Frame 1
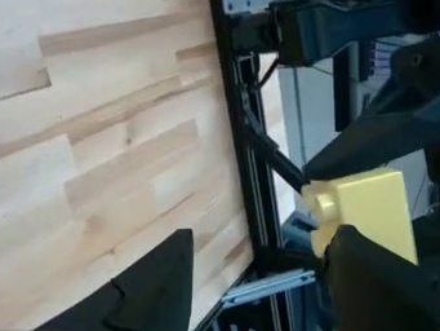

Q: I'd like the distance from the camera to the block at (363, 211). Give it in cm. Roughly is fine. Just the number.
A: 12
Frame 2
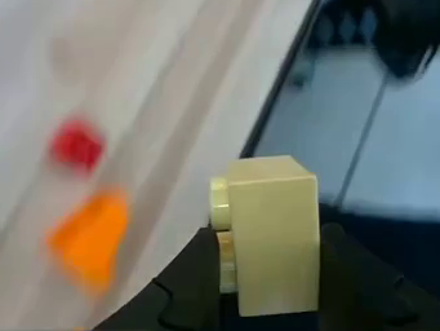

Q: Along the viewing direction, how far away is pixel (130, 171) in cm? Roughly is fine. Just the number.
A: 37
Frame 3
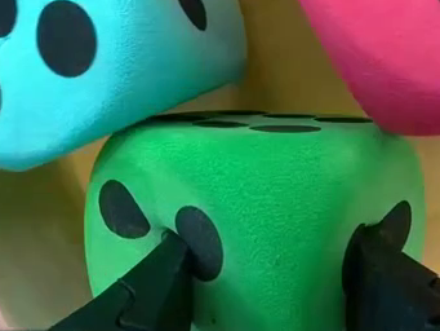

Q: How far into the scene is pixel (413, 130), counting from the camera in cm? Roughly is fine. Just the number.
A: 10
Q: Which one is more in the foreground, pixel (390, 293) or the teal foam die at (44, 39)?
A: pixel (390, 293)
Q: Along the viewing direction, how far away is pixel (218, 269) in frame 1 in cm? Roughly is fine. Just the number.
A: 62
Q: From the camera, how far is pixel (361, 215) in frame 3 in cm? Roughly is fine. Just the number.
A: 9
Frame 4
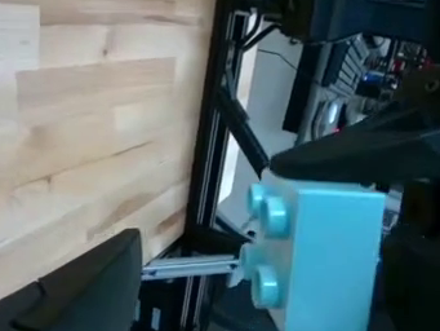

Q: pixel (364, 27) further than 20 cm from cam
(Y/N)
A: Y
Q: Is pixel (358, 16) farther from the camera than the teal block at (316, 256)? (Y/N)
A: Y
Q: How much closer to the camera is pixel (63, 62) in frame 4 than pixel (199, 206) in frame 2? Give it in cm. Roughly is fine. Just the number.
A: 11
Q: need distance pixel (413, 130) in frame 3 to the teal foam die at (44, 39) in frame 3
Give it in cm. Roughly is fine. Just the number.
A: 9
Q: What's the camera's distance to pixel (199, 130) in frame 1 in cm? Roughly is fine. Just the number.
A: 57
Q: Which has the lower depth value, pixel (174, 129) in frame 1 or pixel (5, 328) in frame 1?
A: pixel (5, 328) in frame 1
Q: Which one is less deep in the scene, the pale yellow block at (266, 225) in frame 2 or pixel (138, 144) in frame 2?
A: pale yellow block at (266, 225) in frame 2
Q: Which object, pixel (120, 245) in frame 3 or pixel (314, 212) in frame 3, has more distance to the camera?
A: pixel (120, 245) in frame 3
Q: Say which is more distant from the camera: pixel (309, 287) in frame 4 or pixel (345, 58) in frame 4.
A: pixel (345, 58) in frame 4
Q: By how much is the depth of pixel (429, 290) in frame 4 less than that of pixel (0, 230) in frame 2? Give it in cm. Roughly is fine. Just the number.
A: 21
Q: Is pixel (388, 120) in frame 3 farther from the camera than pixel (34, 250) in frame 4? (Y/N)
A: N
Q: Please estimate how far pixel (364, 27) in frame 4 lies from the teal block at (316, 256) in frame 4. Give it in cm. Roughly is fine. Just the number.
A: 45
